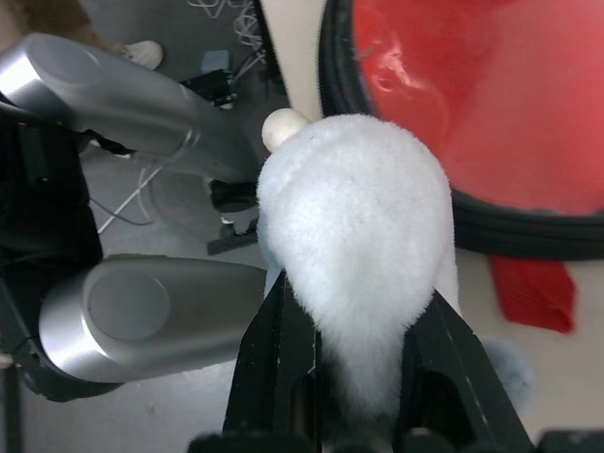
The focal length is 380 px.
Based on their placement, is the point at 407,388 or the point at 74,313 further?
the point at 74,313

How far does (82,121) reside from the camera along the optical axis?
0.348m

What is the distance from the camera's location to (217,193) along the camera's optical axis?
0.659m

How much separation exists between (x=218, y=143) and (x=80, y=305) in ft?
1.023

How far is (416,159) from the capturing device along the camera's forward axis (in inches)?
2.81

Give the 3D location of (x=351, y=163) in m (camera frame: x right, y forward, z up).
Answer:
(0.009, 0.068, 0.011)

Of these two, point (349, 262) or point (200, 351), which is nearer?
point (349, 262)

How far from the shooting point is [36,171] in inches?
10.81

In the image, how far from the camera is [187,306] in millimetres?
311

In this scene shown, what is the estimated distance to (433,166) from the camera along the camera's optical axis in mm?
74

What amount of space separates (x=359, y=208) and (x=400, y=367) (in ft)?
0.092

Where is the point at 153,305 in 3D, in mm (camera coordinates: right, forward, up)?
(-113, 289, -60)

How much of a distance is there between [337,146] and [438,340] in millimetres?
38

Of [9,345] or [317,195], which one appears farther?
[9,345]

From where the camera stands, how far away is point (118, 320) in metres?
0.269

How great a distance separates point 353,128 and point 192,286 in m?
0.282

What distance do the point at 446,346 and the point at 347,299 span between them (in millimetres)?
18

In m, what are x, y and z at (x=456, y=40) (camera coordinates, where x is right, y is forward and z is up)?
(0.065, 0.159, 0.078)

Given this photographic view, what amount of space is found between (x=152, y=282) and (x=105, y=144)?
0.610 ft

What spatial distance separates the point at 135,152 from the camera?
0.430m

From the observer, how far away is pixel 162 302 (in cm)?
29.5
